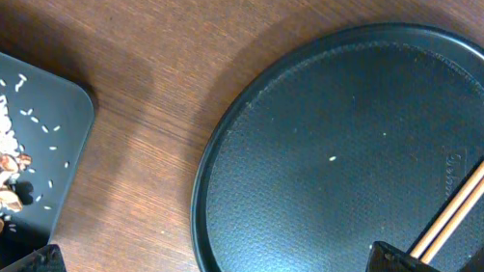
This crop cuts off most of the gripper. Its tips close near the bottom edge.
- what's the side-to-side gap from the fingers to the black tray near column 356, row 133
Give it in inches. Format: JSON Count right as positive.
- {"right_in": 5.5}
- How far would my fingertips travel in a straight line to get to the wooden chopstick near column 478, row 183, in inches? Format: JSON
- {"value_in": 14.9}
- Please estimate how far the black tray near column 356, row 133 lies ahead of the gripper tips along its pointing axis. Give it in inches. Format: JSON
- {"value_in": 8.7}
